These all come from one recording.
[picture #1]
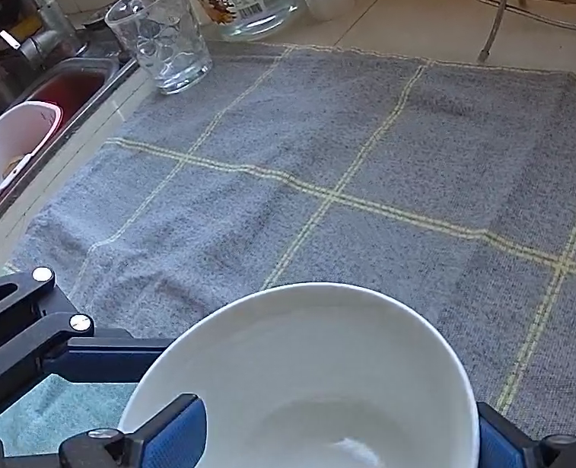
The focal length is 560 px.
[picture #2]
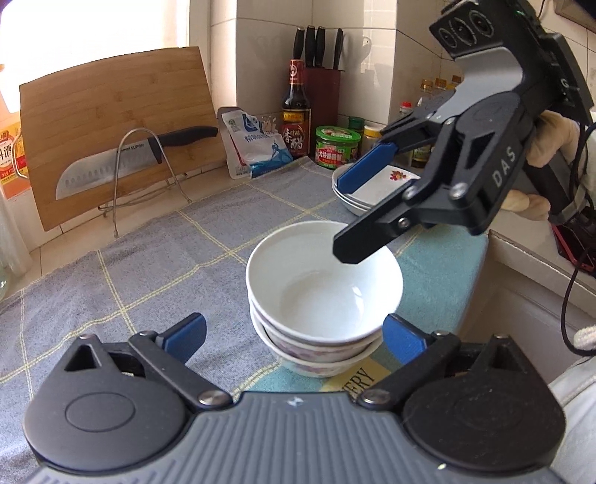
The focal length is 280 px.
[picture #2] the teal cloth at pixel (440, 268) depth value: 32.2 centimetres
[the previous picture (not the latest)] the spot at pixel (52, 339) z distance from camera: 17.0 centimetres
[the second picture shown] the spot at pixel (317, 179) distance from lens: 53.8 centimetres
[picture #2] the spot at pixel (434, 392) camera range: 5.3 centimetres
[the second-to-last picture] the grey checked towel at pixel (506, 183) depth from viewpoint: 31.0 centimetres
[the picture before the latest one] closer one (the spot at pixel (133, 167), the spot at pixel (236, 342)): the spot at pixel (236, 342)
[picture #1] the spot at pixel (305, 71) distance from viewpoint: 46.5 centimetres
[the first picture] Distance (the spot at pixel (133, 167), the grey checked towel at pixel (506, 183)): 30.3 centimetres
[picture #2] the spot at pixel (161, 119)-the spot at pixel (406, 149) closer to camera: the spot at pixel (406, 149)
